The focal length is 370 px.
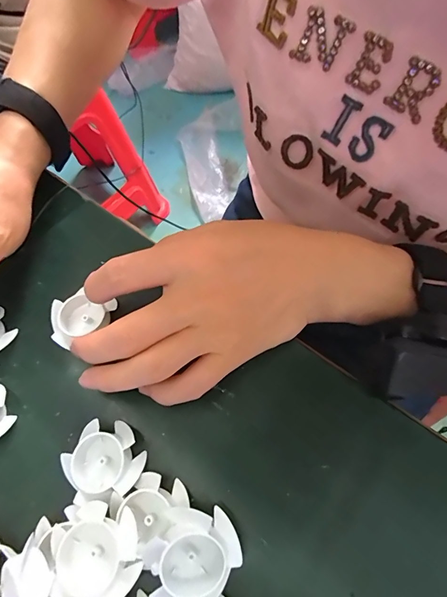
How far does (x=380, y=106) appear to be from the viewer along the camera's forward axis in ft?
0.672

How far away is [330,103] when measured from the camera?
21.8 centimetres

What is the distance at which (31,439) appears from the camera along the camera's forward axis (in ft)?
0.675

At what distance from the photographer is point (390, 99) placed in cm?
20.0

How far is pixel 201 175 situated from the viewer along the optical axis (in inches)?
48.53

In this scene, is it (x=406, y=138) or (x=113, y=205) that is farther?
(x=113, y=205)

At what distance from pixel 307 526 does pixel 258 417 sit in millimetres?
55

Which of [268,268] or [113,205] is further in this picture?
[113,205]

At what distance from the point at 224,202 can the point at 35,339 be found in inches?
40.22

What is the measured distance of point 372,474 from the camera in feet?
0.601

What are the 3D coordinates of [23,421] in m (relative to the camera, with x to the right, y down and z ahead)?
(-0.116, 0.071, 0.210)

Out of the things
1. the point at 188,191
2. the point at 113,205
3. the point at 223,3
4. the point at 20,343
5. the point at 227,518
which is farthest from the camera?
the point at 188,191

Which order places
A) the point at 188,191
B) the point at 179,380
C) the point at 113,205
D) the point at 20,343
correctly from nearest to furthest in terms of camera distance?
1. the point at 179,380
2. the point at 20,343
3. the point at 113,205
4. the point at 188,191

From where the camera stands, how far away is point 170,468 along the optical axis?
0.188 metres

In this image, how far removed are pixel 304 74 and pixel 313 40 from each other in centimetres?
1.7

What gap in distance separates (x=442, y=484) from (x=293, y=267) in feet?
0.426

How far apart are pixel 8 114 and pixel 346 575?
32.6 cm

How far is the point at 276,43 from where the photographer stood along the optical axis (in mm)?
209

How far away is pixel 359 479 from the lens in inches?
7.21

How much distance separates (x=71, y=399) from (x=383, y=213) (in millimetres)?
222

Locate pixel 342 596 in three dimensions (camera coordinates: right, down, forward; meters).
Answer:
(0.053, 0.133, 0.162)

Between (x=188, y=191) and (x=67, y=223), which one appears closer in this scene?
(x=67, y=223)

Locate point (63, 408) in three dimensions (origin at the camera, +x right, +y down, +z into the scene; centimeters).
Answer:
(-9.3, 6.4, 21.2)
